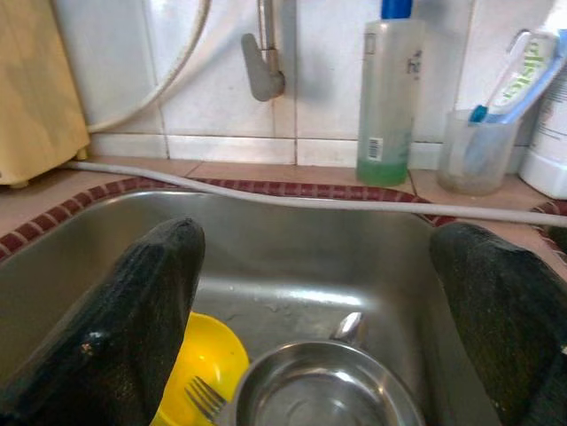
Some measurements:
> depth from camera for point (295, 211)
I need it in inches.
About 16.3 inches.
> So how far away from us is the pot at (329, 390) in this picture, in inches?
About 13.9 inches.
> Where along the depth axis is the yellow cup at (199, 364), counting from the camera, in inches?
About 13.7 inches.
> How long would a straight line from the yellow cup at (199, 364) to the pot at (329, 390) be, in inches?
About 5.2 inches.
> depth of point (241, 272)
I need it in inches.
About 18.7 inches.
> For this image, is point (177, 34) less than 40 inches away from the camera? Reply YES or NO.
YES.
